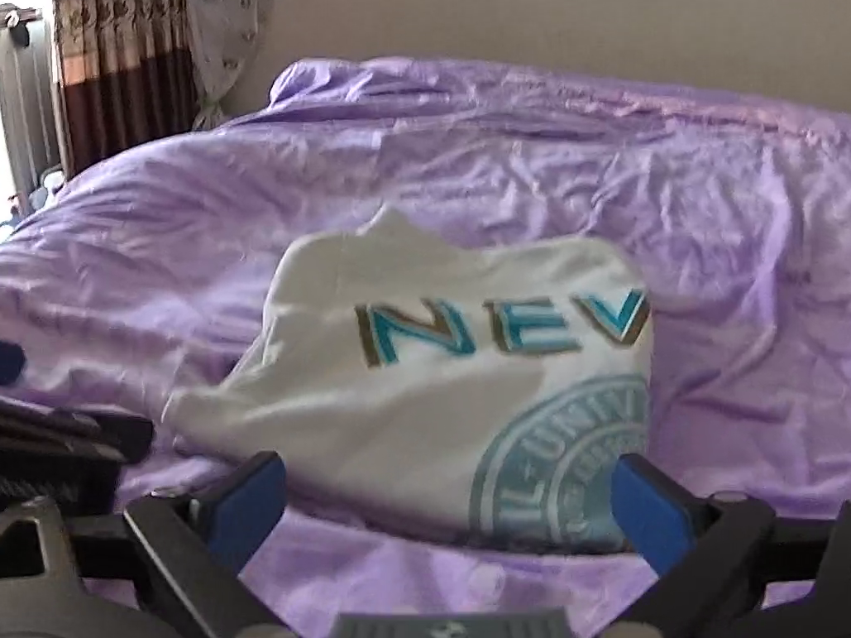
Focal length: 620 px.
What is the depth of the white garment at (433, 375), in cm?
37.0
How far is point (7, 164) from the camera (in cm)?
169.4
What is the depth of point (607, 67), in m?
1.865
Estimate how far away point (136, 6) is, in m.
1.500
